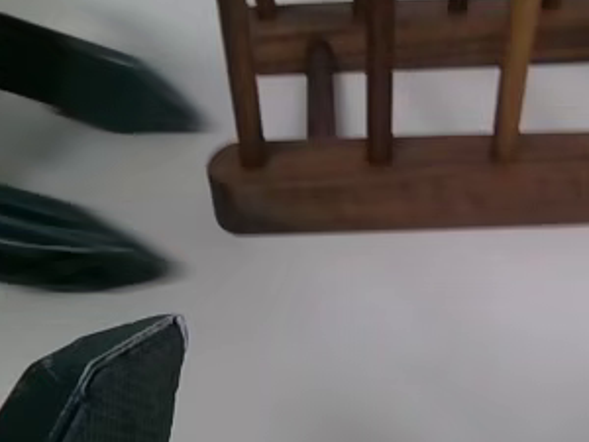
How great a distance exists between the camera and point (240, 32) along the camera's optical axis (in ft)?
0.677

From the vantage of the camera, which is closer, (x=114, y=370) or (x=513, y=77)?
(x=114, y=370)

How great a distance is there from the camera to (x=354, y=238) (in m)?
0.231

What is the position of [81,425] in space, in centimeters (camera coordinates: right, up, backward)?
(-1.9, -1.8, -7.1)

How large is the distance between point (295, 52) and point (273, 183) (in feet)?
0.308

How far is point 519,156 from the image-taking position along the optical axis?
22.6cm

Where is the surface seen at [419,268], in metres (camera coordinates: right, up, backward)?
(0.036, -0.013, -0.219)

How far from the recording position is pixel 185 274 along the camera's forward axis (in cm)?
22.4

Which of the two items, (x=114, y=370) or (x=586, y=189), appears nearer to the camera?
(x=114, y=370)

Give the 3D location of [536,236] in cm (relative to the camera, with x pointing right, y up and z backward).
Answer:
(7.2, -0.4, -22.7)

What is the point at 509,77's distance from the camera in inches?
8.32

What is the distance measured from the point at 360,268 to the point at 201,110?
0.100 metres

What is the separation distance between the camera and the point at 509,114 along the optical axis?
0.217 metres

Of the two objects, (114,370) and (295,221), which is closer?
(114,370)

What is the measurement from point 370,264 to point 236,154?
52mm

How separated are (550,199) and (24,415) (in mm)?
187

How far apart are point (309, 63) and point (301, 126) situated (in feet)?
0.106

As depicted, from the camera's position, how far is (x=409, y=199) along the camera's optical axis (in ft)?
0.746

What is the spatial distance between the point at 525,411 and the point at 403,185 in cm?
7.7

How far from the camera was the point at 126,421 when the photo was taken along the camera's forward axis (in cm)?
8.1

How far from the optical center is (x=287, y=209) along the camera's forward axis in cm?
23.0
